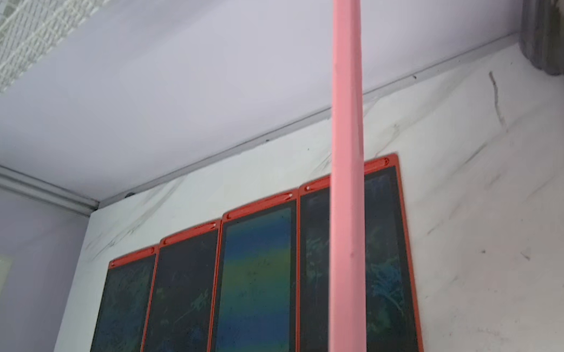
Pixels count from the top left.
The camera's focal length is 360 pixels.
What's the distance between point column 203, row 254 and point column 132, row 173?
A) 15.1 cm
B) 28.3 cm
B)
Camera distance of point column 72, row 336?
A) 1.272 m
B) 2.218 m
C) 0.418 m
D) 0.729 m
D)
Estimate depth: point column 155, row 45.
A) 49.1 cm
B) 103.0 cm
A)
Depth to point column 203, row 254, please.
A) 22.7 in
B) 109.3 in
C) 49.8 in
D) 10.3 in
A)
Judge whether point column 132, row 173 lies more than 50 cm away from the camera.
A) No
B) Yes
B)
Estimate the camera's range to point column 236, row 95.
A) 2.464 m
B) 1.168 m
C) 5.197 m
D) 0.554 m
D)
